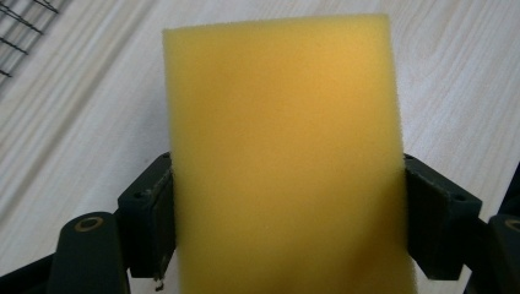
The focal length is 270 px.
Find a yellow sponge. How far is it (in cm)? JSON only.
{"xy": [287, 150], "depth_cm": 7.4}
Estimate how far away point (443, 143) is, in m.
0.142
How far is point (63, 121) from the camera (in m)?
0.134
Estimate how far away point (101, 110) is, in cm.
13.5
